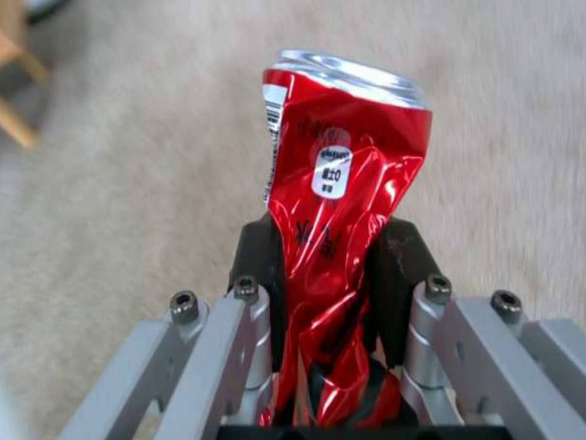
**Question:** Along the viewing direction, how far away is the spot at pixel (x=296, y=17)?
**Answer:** 57.9 centimeters

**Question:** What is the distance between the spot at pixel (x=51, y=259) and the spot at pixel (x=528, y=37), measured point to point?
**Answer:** 80.7 centimeters

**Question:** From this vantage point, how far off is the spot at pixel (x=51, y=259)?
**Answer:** 53.7 centimeters

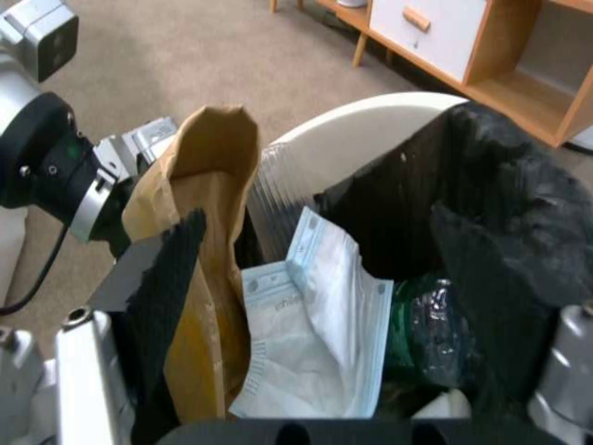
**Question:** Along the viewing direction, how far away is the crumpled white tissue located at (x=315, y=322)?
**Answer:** 19.0 centimeters

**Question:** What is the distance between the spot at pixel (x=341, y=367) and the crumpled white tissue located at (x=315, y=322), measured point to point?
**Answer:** 2.6 centimeters

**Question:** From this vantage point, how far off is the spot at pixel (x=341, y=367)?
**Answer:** 17.8 centimeters

